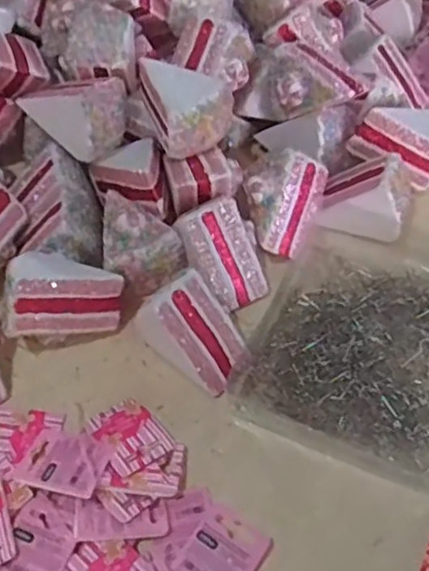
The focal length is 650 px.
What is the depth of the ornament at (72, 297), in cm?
53.6
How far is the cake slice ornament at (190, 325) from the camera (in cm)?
51.3
